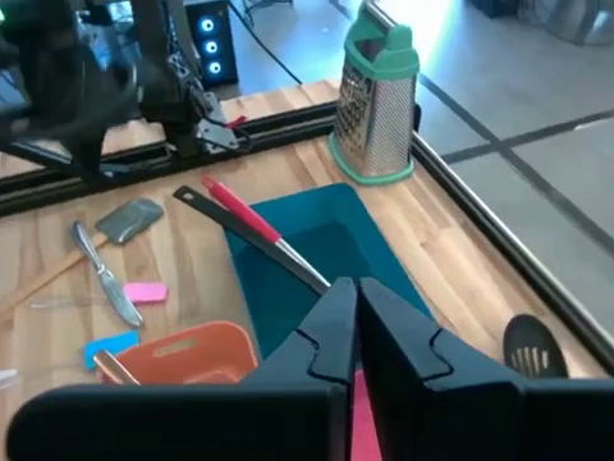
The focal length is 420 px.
Taking depth into account, what's the distance between pixel [17, 329] and pixel [528, 242] (mm)? Roughly is fine. Reply in plain English.
It comes to 1730 millimetres.
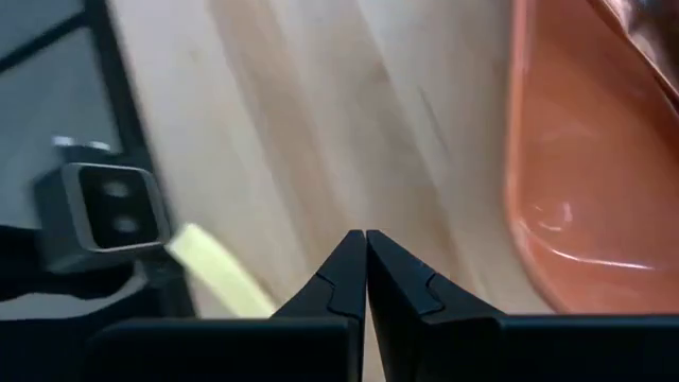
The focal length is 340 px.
Taking depth into account, what's the distance between pixel [578, 348] and pixel [98, 262] (mm)? Roughly is fine. Reply in plain English.
It comes to 181 millimetres.
